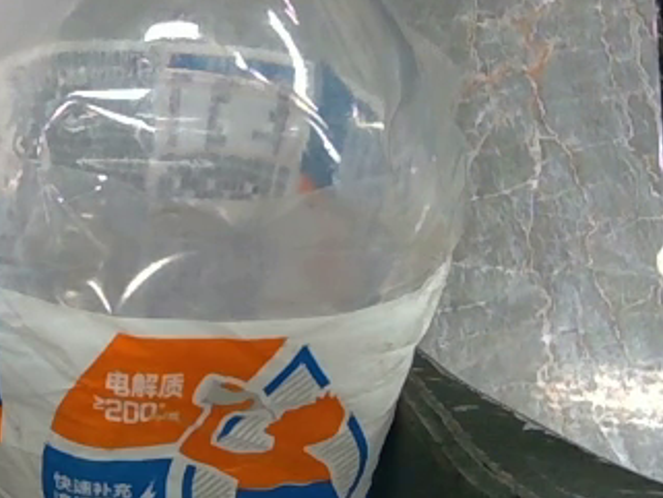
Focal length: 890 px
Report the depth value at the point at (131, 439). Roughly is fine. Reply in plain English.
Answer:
The point at (131, 439) is at a depth of 93 millimetres.
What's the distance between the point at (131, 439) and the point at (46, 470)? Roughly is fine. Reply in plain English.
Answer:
The distance from the point at (131, 439) to the point at (46, 470) is 12 millimetres.
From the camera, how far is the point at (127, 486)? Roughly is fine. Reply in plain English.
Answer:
From the viewpoint of this photo, the point at (127, 486) is 97 millimetres away.
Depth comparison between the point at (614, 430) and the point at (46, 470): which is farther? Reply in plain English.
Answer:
Out of the point at (614, 430) and the point at (46, 470), the one further from the camera is the point at (614, 430).
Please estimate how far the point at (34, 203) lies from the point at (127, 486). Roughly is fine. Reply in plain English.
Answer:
The actual distance between the point at (34, 203) and the point at (127, 486) is close to 34 millimetres.
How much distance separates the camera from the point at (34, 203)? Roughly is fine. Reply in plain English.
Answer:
The camera's distance to the point at (34, 203) comes out to 84 millimetres.
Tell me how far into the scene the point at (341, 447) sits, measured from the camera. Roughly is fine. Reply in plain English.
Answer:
The point at (341, 447) lies at roughly 103 millimetres from the camera.
